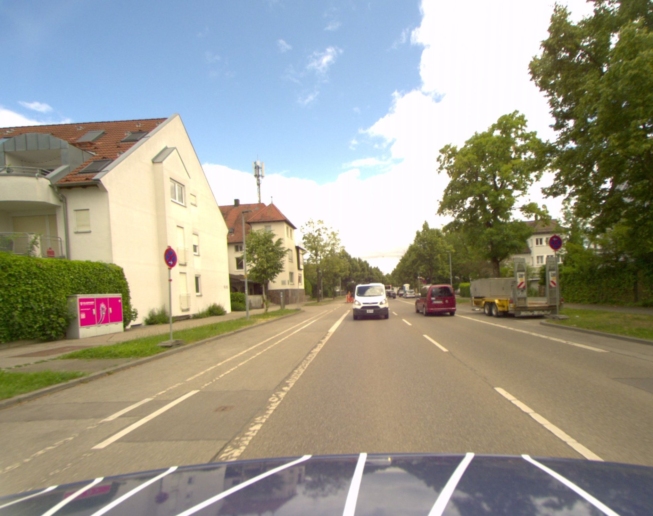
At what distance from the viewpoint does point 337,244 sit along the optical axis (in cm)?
4281

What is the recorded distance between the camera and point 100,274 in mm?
14138

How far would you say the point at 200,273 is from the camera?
22386 mm

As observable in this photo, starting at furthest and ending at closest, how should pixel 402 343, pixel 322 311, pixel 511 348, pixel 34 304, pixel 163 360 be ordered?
pixel 322 311 → pixel 34 304 → pixel 402 343 → pixel 163 360 → pixel 511 348

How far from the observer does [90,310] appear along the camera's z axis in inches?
506

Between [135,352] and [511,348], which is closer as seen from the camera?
[511,348]

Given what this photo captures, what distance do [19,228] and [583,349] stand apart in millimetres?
22990

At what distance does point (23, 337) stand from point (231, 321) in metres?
8.73

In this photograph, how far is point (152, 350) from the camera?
30.5 feet

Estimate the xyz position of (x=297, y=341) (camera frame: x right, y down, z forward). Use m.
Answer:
(-0.93, 2.93, 11.01)

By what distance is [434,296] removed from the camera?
632 inches

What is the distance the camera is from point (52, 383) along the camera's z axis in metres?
6.18

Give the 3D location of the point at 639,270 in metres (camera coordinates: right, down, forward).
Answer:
(15.40, 0.52, 13.76)

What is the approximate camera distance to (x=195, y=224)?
22.5 meters

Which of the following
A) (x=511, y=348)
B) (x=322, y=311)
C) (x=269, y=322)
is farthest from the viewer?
(x=322, y=311)

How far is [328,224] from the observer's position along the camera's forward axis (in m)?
45.0

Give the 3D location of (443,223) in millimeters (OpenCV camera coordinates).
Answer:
(23717, -6854, 62017)

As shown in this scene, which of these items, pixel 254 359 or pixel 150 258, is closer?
pixel 254 359

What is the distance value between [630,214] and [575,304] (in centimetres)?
1028

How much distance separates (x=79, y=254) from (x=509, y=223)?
25893 millimetres

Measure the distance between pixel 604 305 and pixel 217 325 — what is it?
20768 mm

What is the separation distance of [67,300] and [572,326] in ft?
59.3
